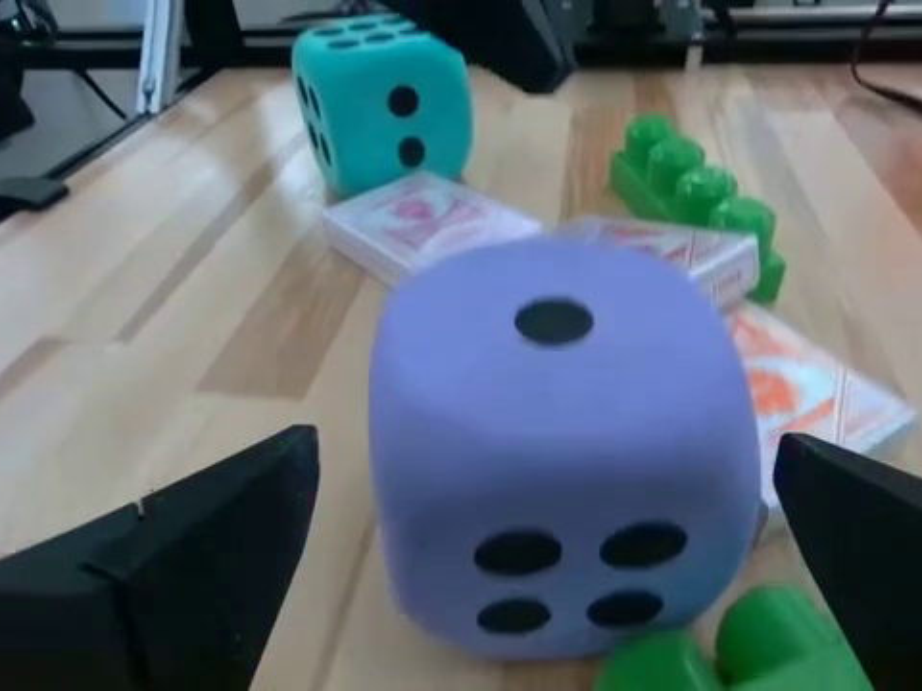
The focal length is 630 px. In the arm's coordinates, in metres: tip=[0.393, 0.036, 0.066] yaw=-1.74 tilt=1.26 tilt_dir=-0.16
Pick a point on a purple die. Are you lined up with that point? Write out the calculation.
Purple die: at (565, 457)
Where the gripper would land if it went straight down: (553, 487)
Offset right in the image ≈ 0.002 m
Offset up in the image ≈ 0.001 m
Image right, in the arm's axes = (cos(yaw), sin(yaw)) = (cos(-1.74), sin(-1.74)) = (-0.168, -0.986)
Image up, in the arm's axes = (-sin(yaw), cos(yaw)) = (0.986, -0.168)
Move = offset right × image right + offset up × image up = 0.002 × (-0.168, -0.986) + 0.001 × (0.986, -0.168) = (0.001, -0.002) m
New position = tip + move = (0.393, 0.036) + (0.001, -0.002) = (0.394, 0.034) m
Distance to move = √(0.001² + (-0.002)²) = 0.002 m
Lined up (within 0.02 m)? 0.002 < 0.02, so yes
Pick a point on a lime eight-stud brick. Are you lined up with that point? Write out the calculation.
Lime eight-stud brick: at (677, 190)
Where the gripper would land if it went straight down: (553, 487)
Offset right in the image ≈ 0.072 m
Offset up in the image ≈ 0.196 m
Image right, in the arm's axes = (cos(yaw), sin(yaw)) = (cos(-1.74), sin(-1.74)) = (-0.168, -0.986)
Image up, in the arm's axes = (-sin(yaw), cos(yaw)) = (0.986, -0.168)
Move = offset right × image right + offset up × image up = 0.072 × (-0.168, -0.986) + 0.196 × (0.986, -0.168) = (0.181, -0.104) m
New position = tip + move = (0.393, 0.036) + (0.181, -0.104) = (0.574, -0.068) m
Distance to move = √(0.181² + (-0.104)²) = 0.209 m
Lined up (within 0.02 m)? 0.209 ≥ 0.02, so no
